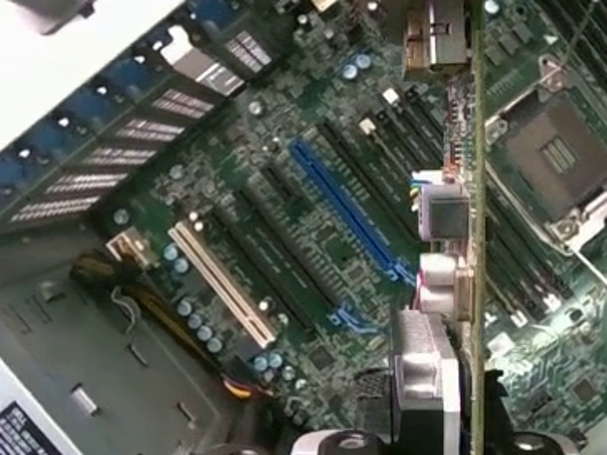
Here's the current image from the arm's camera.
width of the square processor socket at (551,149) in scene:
69 millimeters
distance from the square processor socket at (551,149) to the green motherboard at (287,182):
154 millimeters
